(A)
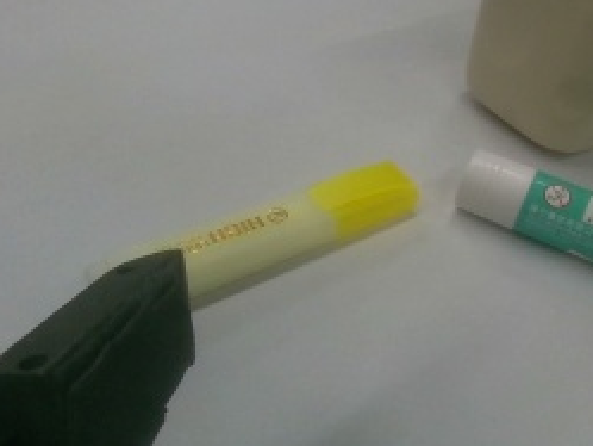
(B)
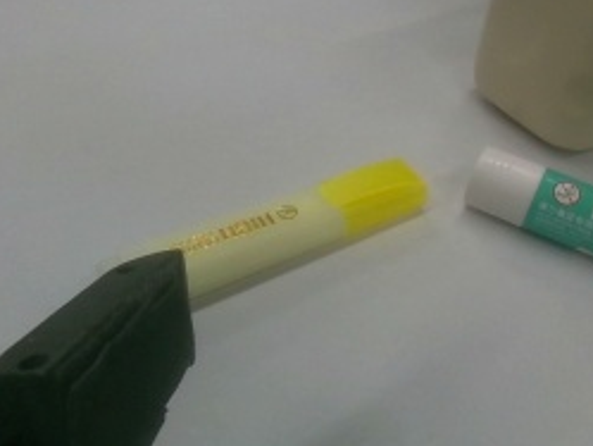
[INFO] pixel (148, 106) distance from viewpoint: 260mm
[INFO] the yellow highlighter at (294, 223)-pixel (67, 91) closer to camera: the yellow highlighter at (294, 223)
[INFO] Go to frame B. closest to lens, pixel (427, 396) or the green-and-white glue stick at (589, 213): pixel (427, 396)
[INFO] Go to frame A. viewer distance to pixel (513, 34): 222mm
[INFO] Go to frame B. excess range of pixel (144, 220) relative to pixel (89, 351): 142mm
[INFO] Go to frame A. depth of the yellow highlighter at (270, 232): 186mm
